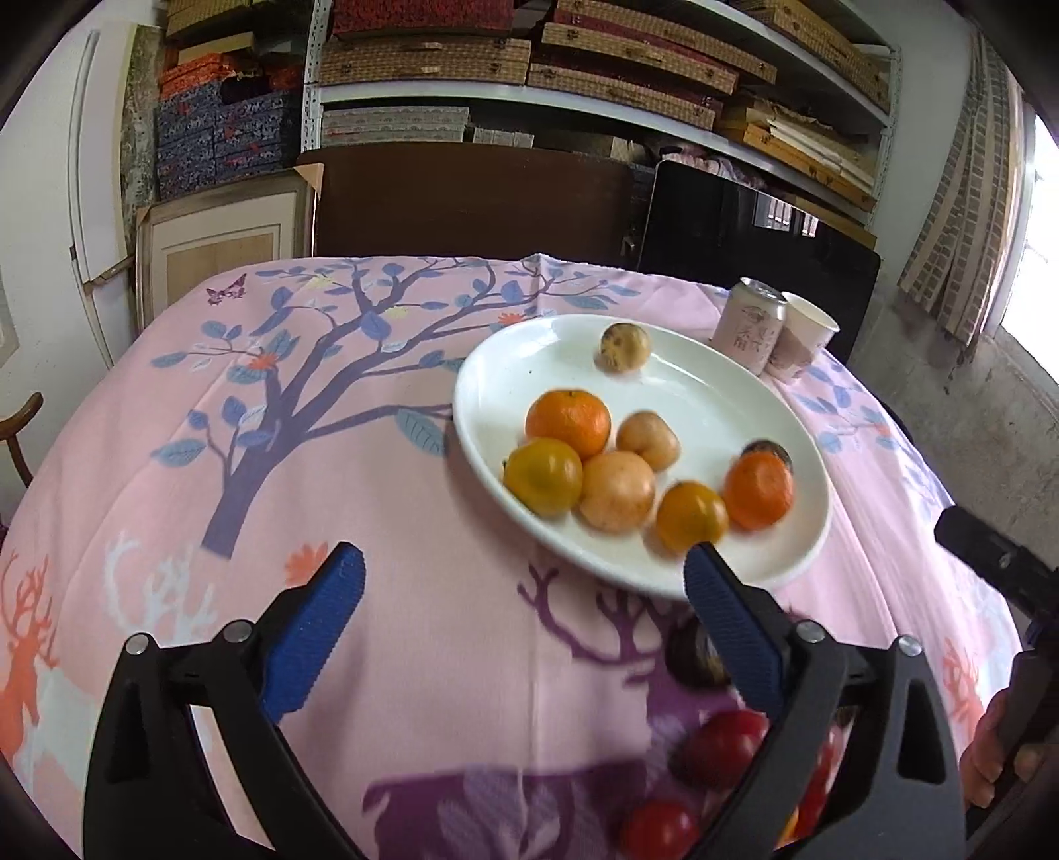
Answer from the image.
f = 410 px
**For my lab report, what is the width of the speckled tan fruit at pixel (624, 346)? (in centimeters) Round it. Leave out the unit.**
4

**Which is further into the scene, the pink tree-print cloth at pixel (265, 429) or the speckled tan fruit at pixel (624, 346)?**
speckled tan fruit

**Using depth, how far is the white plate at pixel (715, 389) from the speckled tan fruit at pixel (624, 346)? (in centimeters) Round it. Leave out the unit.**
9

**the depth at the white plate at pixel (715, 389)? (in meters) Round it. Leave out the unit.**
0.32

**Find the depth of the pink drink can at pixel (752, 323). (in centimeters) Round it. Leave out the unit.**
34

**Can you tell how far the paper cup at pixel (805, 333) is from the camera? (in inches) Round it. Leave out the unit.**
13

